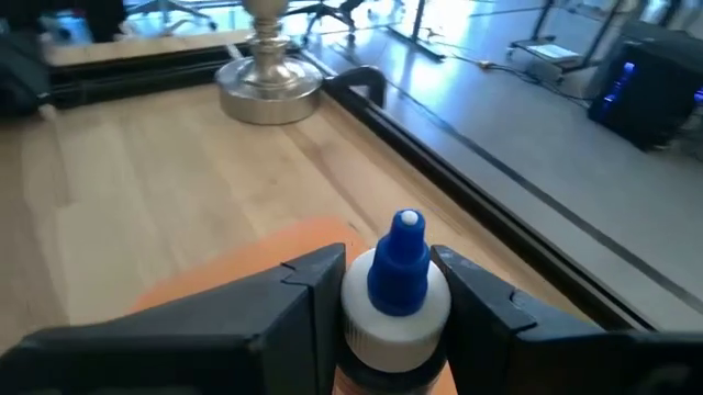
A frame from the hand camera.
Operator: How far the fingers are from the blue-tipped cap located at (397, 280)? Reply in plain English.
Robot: The gap between the jaw tips and the blue-tipped cap located at (397, 280) is about 3.3 cm.
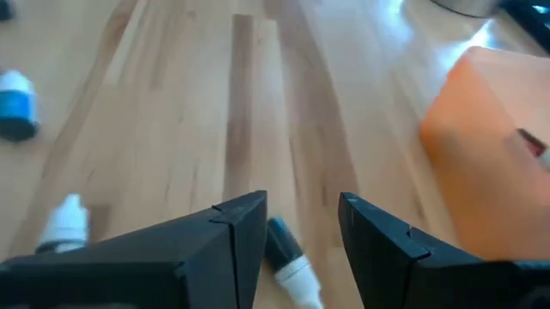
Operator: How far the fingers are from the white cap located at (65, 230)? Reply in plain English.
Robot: The gap between the jaw tips and the white cap located at (65, 230) is about 10.7 cm.
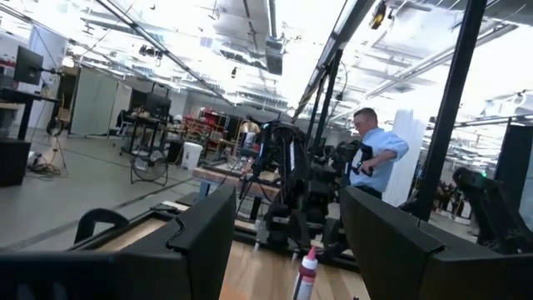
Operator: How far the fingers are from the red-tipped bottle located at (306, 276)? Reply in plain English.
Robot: The gap between the jaw tips and the red-tipped bottle located at (306, 276) is about 45.0 cm.
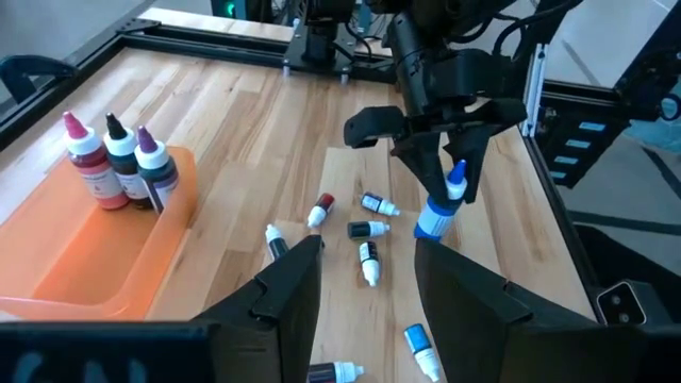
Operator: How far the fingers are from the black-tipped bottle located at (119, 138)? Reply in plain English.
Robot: The gap between the jaw tips and the black-tipped bottle located at (119, 138) is about 32.7 cm.
